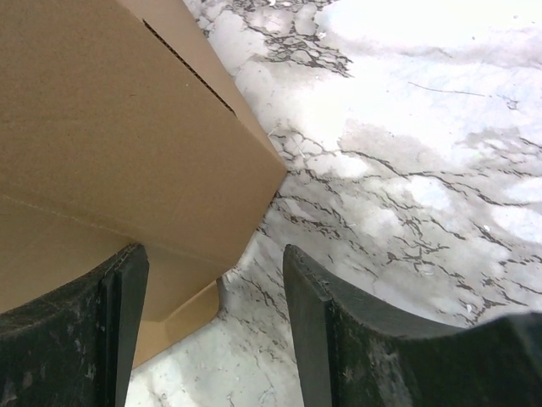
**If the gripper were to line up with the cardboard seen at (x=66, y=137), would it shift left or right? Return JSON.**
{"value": "left"}

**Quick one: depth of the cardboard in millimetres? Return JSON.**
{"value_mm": 107}

